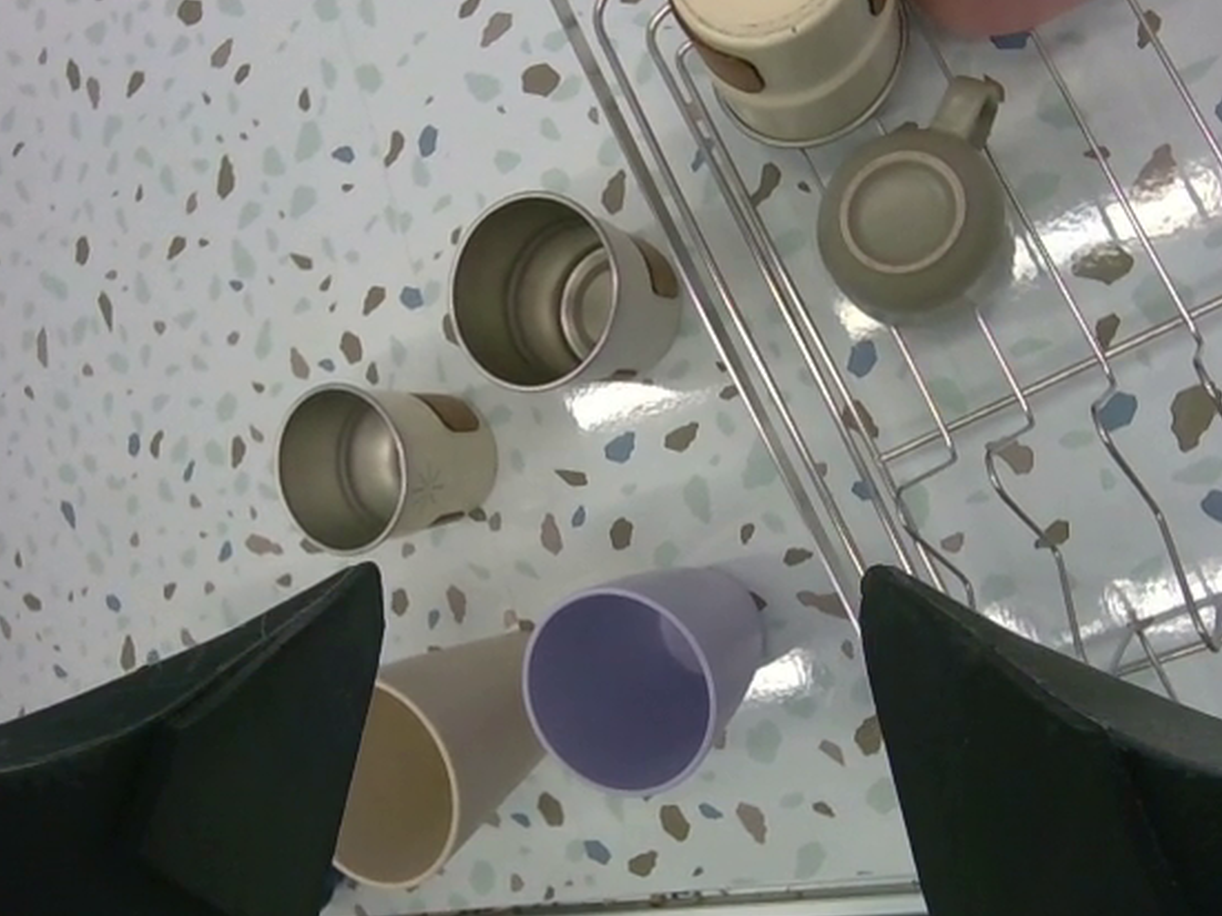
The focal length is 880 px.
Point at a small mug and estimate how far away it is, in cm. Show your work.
Pixel: (912, 225)
Edges: (907, 124), (921, 316)
Span in pixels = sqrt((921 - 907)^2 + (316 - 124)^2) = 193 px
Physical span: about 6.3 cm
Depth = focal length * physical span / span in pixels = 880 * 6.3 / 193 = 28.7 cm
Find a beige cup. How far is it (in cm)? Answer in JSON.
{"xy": [449, 744], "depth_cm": 32.7}
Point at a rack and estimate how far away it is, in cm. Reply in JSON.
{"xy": [755, 289], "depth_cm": 39.0}
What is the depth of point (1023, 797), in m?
0.085
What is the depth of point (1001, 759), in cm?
9.0
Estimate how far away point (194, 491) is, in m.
0.551
